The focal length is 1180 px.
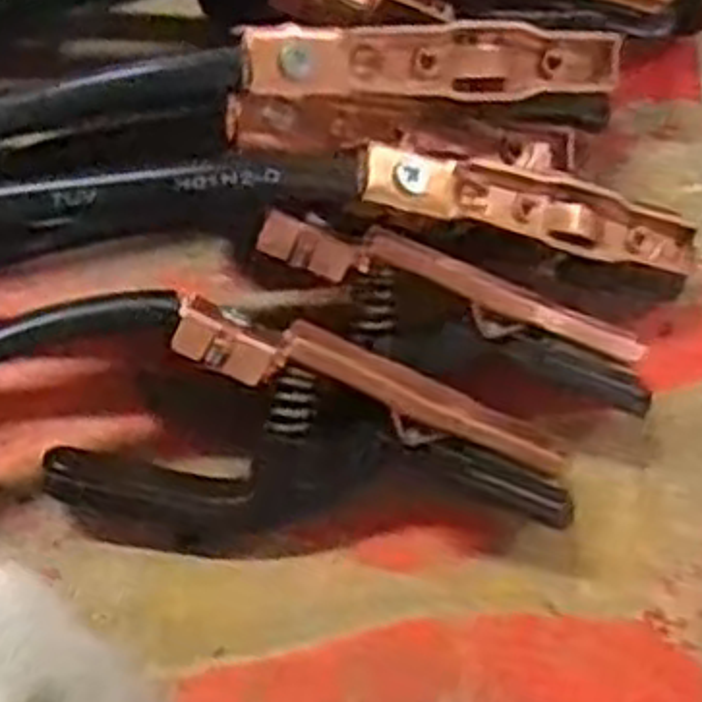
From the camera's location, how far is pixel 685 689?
0.933 feet

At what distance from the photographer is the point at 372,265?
0.28 metres

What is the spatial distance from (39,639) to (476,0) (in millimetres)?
188

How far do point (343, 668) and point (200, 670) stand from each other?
0.110ft

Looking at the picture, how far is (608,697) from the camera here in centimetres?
28.3

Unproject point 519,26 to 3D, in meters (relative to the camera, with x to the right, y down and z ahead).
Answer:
(0.039, -0.075, 0.278)

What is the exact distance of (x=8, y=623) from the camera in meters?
0.19

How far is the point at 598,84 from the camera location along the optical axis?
0.954 ft

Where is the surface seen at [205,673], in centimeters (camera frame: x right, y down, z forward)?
(-3.4, 7.5, 27.4)

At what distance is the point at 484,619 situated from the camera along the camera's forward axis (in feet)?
0.94

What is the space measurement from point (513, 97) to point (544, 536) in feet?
0.34

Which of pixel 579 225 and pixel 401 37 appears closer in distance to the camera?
pixel 401 37

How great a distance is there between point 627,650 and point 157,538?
0.374 ft

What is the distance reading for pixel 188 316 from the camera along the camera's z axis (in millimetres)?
258

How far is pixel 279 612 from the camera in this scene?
0.920 feet

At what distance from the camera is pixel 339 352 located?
27.1cm

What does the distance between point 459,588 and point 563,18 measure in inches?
5.53

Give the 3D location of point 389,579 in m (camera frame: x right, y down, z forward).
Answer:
(0.009, 0.055, 0.286)

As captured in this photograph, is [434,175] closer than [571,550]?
Yes

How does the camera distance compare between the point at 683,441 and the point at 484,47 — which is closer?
the point at 484,47
